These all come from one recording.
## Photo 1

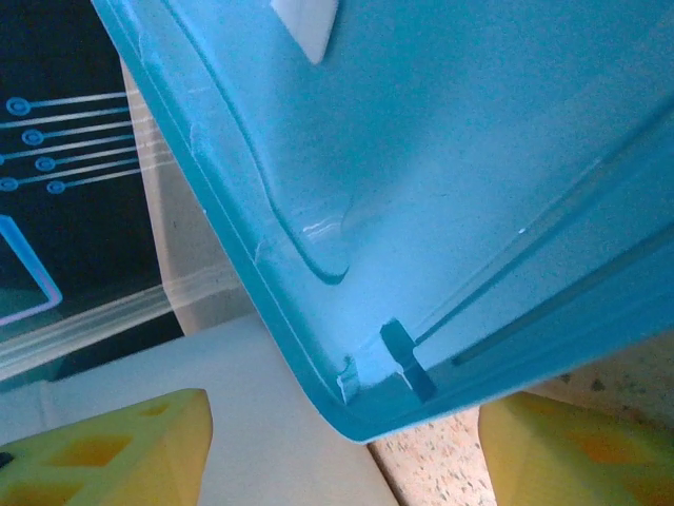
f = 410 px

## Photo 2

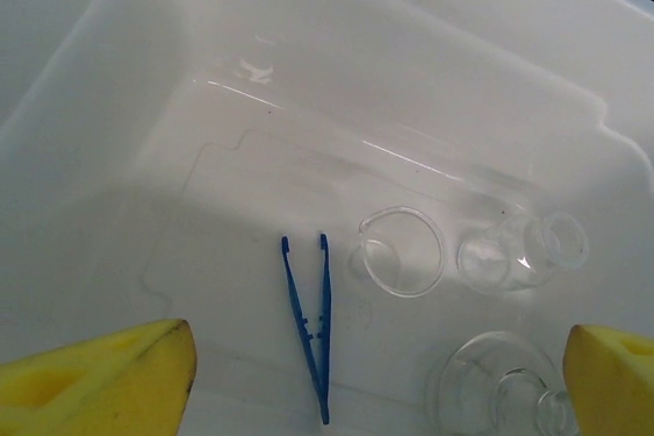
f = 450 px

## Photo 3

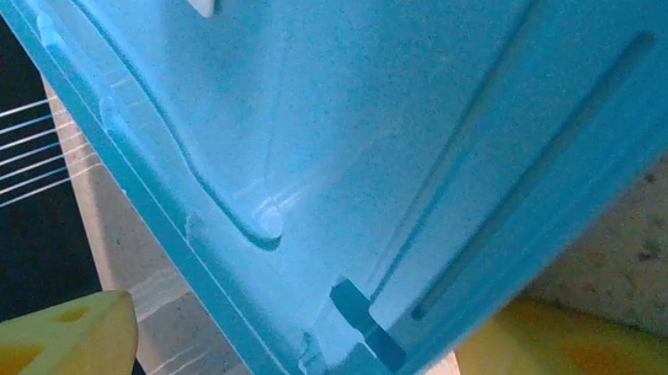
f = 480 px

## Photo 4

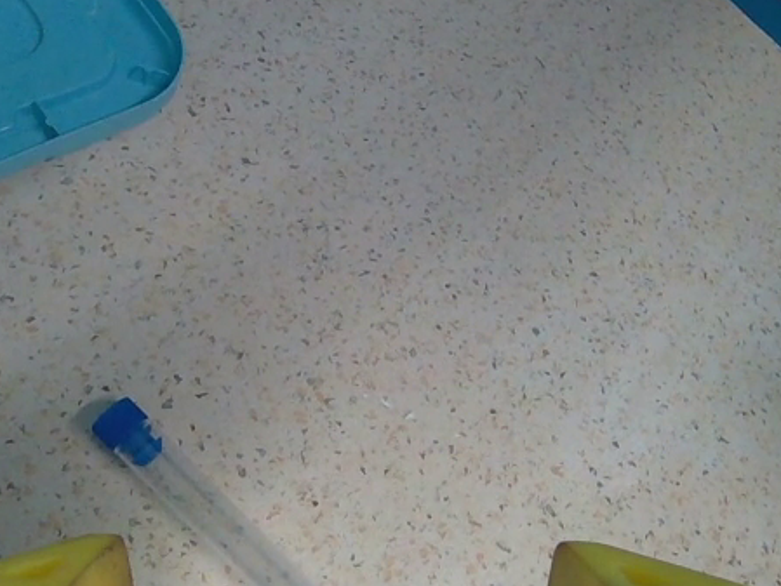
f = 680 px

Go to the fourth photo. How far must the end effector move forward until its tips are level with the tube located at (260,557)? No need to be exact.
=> 91 millimetres
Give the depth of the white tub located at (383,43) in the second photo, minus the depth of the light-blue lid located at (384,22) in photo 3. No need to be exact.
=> 163 millimetres
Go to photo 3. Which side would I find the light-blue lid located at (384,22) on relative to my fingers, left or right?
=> right
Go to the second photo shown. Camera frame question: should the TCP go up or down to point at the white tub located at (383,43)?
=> up
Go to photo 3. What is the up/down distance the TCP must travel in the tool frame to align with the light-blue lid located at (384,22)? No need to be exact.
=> up by 53 millimetres
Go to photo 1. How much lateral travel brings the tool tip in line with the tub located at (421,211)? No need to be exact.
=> right by 18 millimetres
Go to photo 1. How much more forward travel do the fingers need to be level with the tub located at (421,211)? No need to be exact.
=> 26 millimetres
